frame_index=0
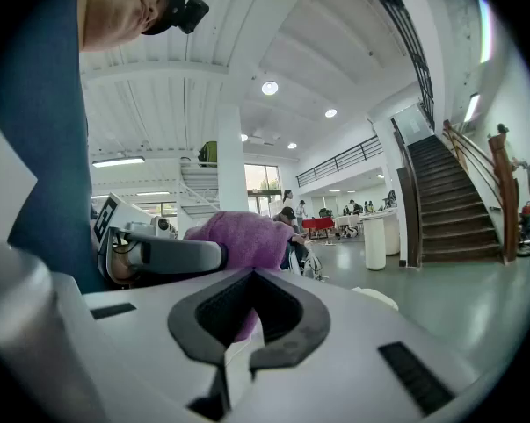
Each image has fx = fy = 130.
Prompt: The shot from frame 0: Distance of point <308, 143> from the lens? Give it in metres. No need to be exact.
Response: About 6.9 meters from the camera.

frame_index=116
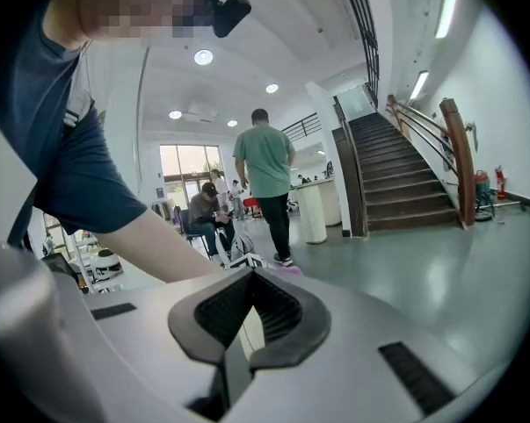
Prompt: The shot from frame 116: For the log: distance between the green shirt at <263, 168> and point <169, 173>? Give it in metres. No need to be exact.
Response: 6.1 meters or so.

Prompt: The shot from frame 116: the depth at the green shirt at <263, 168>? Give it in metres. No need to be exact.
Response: About 1.2 meters.

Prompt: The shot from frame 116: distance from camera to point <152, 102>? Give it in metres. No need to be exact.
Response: 3.1 meters from the camera.

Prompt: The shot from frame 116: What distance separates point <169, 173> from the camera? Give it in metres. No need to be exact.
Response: Roughly 5.2 meters.

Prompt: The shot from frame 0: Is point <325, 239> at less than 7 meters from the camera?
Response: yep

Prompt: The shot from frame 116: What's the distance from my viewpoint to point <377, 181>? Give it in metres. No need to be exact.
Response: Point <377, 181> sits about 1.8 meters away.

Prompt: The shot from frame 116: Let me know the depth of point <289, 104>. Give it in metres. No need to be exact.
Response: Somewhere near 5.1 meters.

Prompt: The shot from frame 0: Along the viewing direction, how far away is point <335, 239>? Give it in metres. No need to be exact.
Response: Depth: 4.0 meters.

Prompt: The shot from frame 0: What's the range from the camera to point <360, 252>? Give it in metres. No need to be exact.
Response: The camera is 2.3 meters from point <360, 252>.

